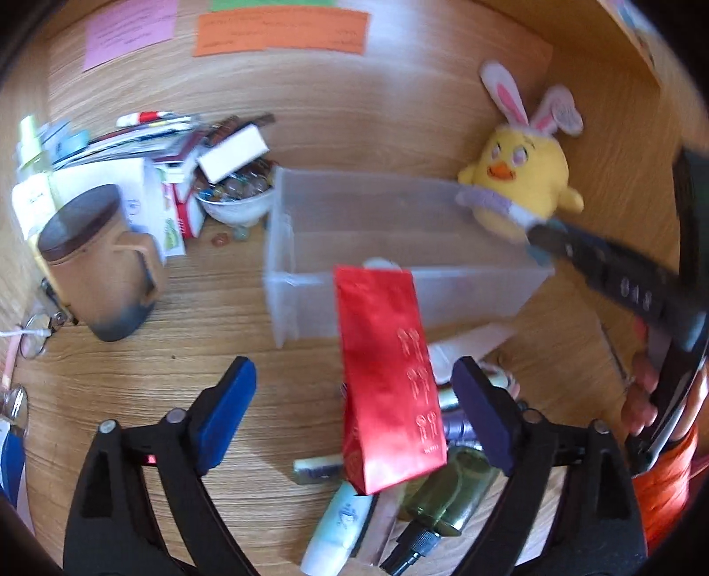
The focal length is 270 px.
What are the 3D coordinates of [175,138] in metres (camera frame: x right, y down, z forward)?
(-0.163, -0.135, 0.180)

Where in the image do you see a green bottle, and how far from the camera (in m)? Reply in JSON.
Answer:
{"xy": [447, 491], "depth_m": 0.111}

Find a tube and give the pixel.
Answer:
[341, 527]

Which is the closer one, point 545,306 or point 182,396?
point 182,396

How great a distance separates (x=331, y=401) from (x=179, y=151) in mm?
261

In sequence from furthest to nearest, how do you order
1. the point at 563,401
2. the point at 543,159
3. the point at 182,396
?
1. the point at 543,159
2. the point at 563,401
3. the point at 182,396

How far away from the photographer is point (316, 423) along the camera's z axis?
17.0 cm

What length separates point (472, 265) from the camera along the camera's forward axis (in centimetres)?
31.3

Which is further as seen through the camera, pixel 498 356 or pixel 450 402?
pixel 498 356

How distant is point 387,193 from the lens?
0.298 metres

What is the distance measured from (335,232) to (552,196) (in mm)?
291

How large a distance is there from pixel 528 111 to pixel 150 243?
0.537 m

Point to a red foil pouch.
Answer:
(387, 381)

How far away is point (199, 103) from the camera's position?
0.785 feet

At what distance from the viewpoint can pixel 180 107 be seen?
0.761ft

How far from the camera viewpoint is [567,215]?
0.320 meters

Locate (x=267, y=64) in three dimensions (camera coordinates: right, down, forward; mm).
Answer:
(-104, -265, 231)

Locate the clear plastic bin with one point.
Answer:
(309,230)

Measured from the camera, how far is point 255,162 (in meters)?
0.281

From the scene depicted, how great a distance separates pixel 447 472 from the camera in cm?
12.2

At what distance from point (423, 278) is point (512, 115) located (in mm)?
341

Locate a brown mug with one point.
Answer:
[95, 266]
